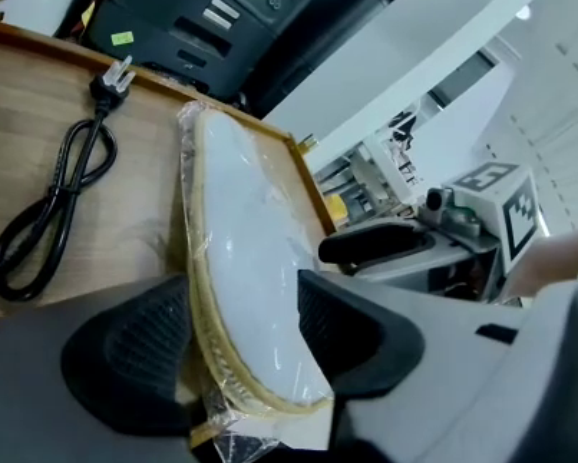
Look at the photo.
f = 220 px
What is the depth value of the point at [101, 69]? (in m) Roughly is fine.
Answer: around 0.11m
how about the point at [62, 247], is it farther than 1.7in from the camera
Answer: yes
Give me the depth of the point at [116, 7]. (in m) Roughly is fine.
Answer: around 0.24m
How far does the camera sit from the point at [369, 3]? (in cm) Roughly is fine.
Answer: around 59cm
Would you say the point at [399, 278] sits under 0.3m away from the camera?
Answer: yes
